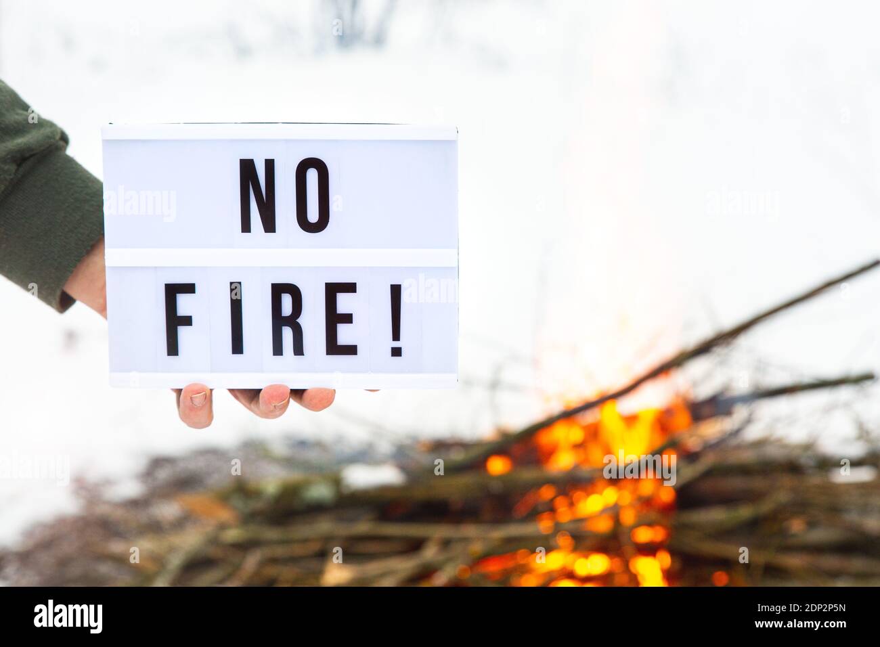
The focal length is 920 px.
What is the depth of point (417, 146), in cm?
54.4
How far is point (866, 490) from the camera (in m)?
0.813
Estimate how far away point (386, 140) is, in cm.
54.3
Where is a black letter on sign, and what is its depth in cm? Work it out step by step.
Position in the image: (337, 318)
Opposite edges: (335, 283), (339, 354)
Size in pixels = √((339 - 335)² + (354 - 283)²) = 71 px
True size ≈ 4.2 cm
Depth = focal length · true size / size in pixels = 920 · 4.2 / 71 = 54.4 cm
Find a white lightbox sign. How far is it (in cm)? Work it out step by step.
Position in the image: (282, 255)
Opposite edges: (105, 248), (457, 260)
Size in pixels = √((457 - 105)² + (260 - 248)²) = 352 px
True size ≈ 20.8 cm
Depth = focal length · true size / size in pixels = 920 · 20.8 / 352 = 54.4 cm
